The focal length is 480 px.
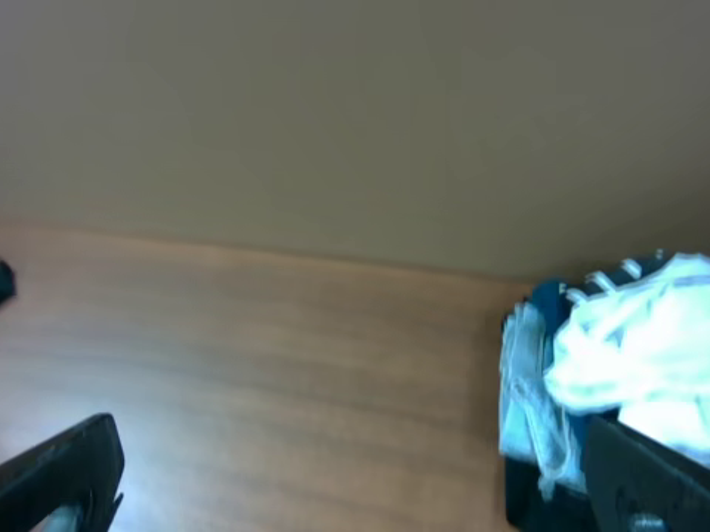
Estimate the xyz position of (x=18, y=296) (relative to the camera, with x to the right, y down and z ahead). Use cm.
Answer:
(-49.3, 4.4, 70.5)

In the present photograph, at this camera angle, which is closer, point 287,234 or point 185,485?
point 185,485

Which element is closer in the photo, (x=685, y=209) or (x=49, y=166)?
(x=685, y=209)

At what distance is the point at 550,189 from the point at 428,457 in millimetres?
319

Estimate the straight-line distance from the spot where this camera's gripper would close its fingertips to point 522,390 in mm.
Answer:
409

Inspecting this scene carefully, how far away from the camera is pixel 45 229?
81.9 centimetres

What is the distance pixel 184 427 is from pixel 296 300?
0.690 feet

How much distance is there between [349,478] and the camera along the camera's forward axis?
0.475 metres

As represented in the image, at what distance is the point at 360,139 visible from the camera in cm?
54.8

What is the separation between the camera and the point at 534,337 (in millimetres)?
509

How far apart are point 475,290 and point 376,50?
1.080 ft

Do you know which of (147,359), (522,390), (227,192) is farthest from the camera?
(227,192)

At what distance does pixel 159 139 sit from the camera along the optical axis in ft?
2.038

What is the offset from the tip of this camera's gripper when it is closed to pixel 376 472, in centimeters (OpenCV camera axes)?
(2.0, 17.1, 38.2)

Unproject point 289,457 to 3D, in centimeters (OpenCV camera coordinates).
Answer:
(-6.8, 19.8, 49.5)

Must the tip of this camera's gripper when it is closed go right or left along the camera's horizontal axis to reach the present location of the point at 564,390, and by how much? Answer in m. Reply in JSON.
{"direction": "right", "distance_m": 0.186}

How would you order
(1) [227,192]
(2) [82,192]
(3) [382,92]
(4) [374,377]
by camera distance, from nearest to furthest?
(3) [382,92]
(4) [374,377]
(1) [227,192]
(2) [82,192]

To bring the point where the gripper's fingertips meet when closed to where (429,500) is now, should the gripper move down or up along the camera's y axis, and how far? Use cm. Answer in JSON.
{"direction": "down", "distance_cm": 18.8}

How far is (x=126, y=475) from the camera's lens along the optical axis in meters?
0.496

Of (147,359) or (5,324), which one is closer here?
(147,359)

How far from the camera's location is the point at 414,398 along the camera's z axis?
533 millimetres

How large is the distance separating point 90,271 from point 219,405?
13.60 inches

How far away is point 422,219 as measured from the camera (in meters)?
0.611

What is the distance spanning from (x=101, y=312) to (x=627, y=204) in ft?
2.235

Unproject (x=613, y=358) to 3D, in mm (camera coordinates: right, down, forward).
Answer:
(226, 81, 413)

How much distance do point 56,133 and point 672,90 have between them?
737 millimetres

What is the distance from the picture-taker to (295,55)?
49.2 centimetres
